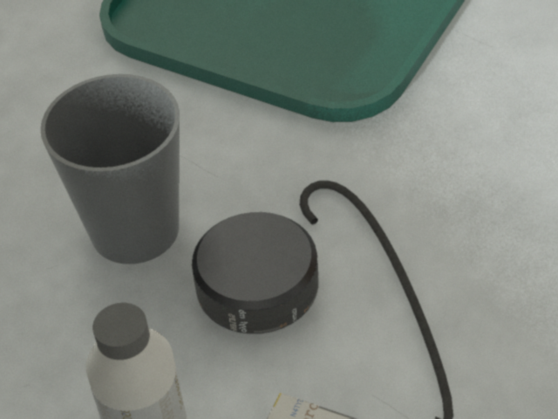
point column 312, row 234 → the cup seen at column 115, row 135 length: 15.7 centimeters
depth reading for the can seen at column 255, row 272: 78.5 centimeters
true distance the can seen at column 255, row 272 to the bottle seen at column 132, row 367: 14.7 centimeters
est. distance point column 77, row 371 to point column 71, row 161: 14.6 centimeters
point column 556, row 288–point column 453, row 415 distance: 12.6 centimeters
